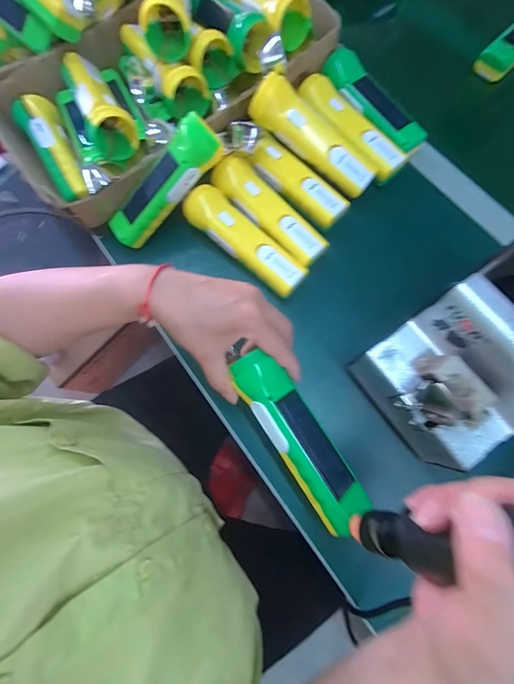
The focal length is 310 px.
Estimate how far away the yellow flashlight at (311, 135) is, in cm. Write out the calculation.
Edges: (257, 86), (361, 194)
Actual size ≈ 17.7 cm
Size in pixels = √((361 - 257)² + (194 - 86)²) = 150 px
Depth = focal length × actual size / size in pixels = 310 × 17.7 / 150 = 36.6 cm
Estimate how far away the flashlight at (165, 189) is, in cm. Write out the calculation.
Edges: (211, 128), (114, 236)
Actual size ≈ 17.1 cm
Size in pixels = √((211 - 114)² + (236 - 128)²) = 145 px
Depth = focal length × actual size / size in pixels = 310 × 17.1 / 145 = 36.6 cm
